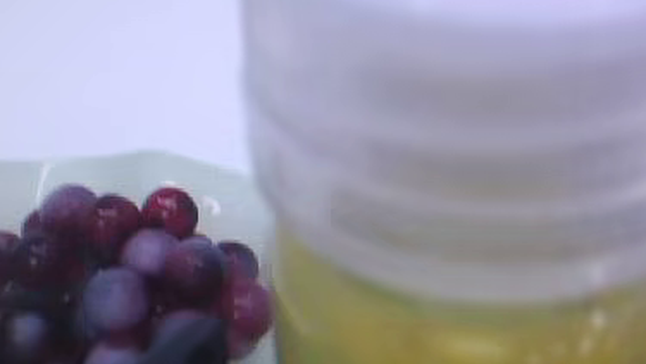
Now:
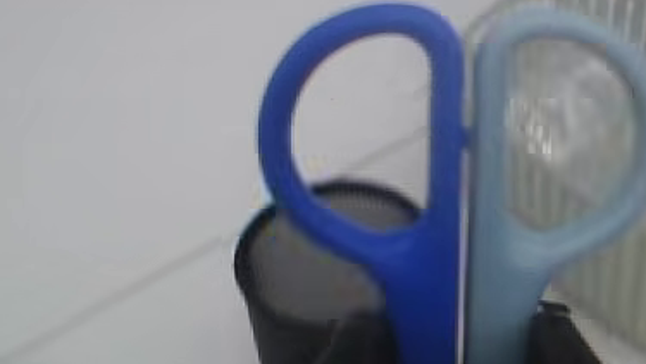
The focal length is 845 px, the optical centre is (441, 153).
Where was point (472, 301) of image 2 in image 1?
moved
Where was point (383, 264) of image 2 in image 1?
moved
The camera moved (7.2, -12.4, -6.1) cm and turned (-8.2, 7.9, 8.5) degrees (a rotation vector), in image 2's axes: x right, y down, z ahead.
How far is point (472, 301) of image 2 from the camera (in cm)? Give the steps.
Same point in image 1: it moved, so can't triangulate
Depth: about 11.1 cm
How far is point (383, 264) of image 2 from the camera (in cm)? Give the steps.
Same point in image 1: it moved, so can't triangulate
Depth: about 10.9 cm
